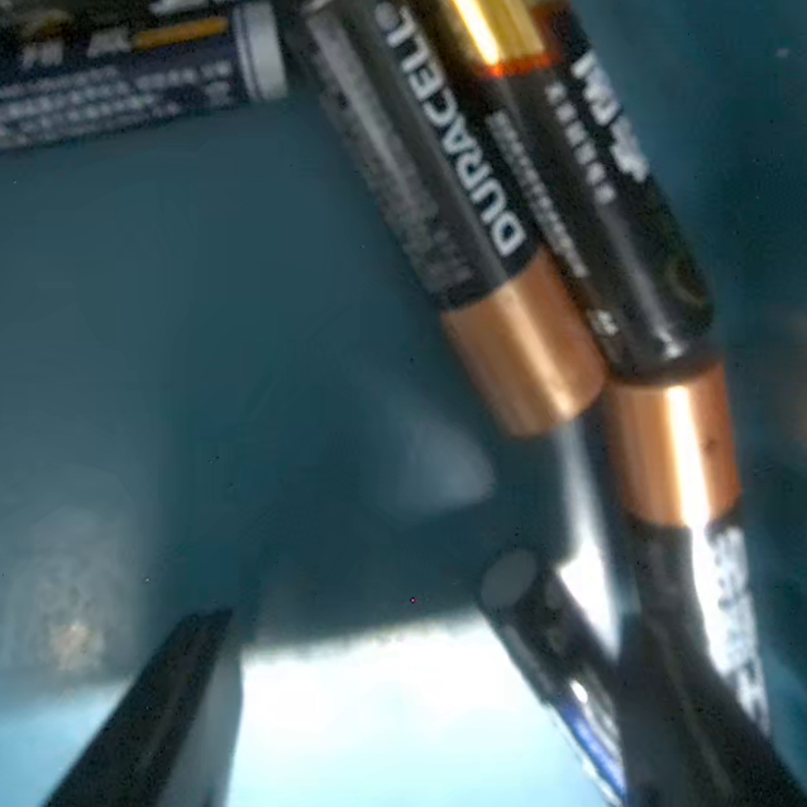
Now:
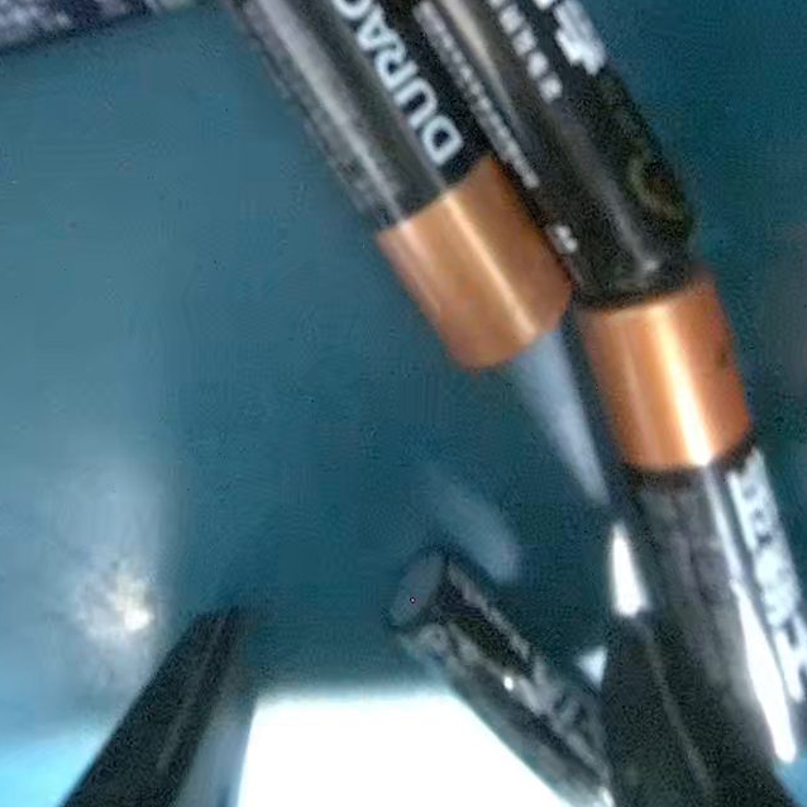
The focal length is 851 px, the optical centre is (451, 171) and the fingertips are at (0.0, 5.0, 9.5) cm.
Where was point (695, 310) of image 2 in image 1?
[708, 390]
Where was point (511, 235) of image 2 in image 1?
[558, 319]
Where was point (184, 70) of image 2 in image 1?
[274, 155]
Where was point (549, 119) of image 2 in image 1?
[600, 219]
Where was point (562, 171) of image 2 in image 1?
[606, 264]
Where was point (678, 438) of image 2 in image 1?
[678, 502]
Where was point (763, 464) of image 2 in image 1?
[745, 526]
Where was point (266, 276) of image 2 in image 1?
[316, 337]
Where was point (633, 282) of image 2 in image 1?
[657, 362]
